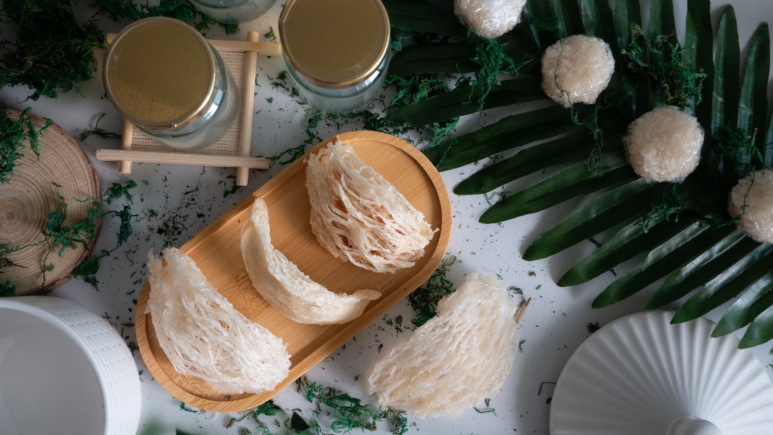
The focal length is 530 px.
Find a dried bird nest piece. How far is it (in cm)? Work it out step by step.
Pixel: (451, 354)
Endpoints: (383, 405), (512, 303)
Apparent size = √((512 − 383)² + (405 − 303)²) = 164 px
Physical size ≈ 10.2 cm
Distance from the camera = focal length × physical size ÷ apparent size = 530 × 10.2 ÷ 164 = 33.0 cm
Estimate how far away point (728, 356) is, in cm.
33.4
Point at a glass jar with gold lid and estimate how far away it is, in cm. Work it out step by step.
Pixel: (171, 83)
Endpoints: (118, 34), (225, 133)
Apparent size = √((225 − 118)² + (133 − 34)²) = 146 px
Physical size ≈ 7.7 cm
Distance from the camera = focal length × physical size ÷ apparent size = 530 × 7.7 ÷ 146 = 28.0 cm
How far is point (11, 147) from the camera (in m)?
0.33
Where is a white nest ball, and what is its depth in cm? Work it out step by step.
Pixel: (664, 145)
Endpoints: (628, 162), (700, 127)
Apparent size = √((700 − 628)² + (162 − 127)²) = 80 px
Physical size ≈ 4.8 cm
Distance from the camera = focal length × physical size ÷ apparent size = 530 × 4.8 ÷ 80 = 31.8 cm
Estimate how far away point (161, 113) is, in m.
0.28
